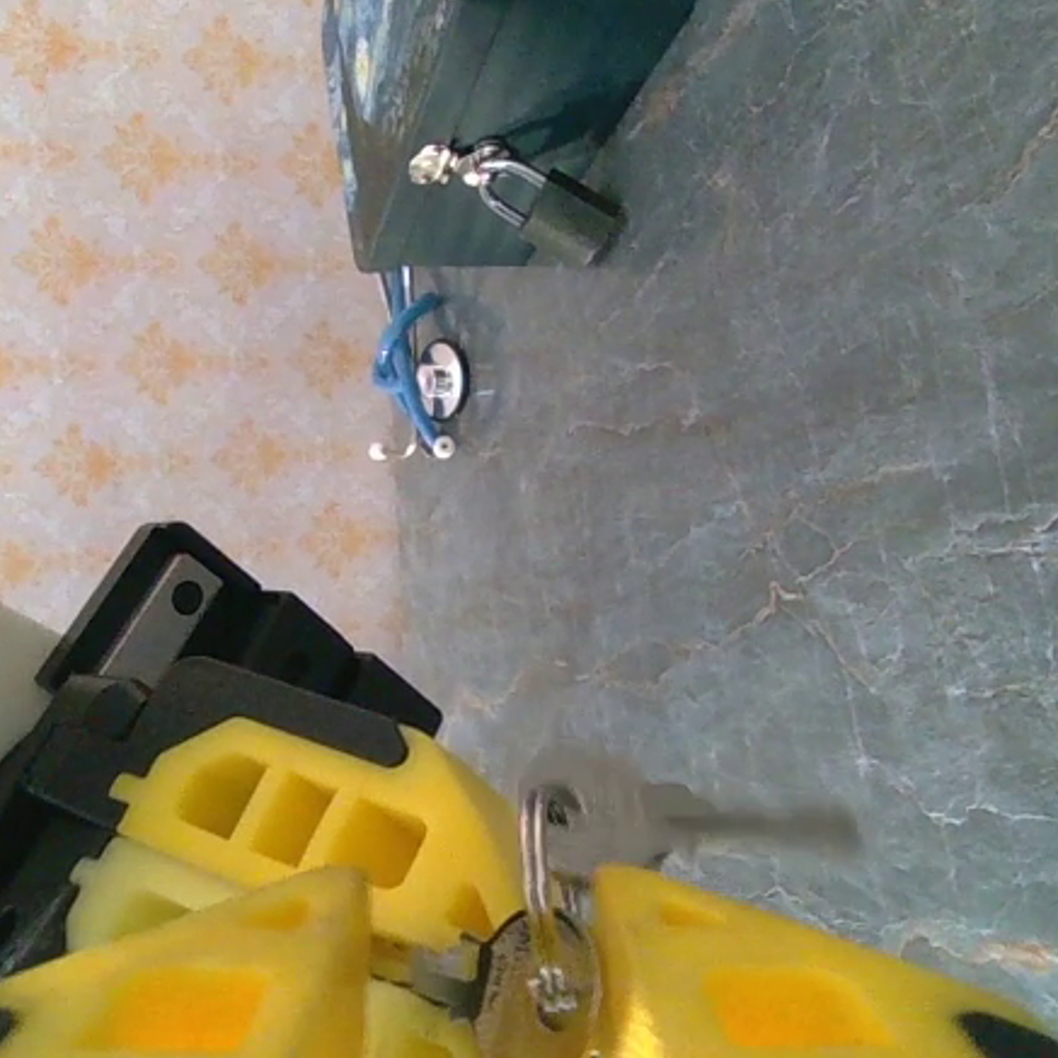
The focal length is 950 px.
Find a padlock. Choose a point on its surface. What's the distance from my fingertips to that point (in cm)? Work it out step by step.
Where the fingertips would meet: pixel (483, 909), depth ≈ 9.3 cm
Padlock: pixel (570, 221), depth ≈ 33.8 cm
Forward = object depth − fingertip depth = 33.8 − 9.3 = 24.5 cm
Right of the fingertips ≈ 3.2 cm
Down from the fingertips ≈ -15.4 cm
Straight-line distance = √(forward² + right² + down²) = √(24.5² + 3.2² + (-15.4)²) = 29.1 cm
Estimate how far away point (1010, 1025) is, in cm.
6.3
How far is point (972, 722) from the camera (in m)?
0.209
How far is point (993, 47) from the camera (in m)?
0.188
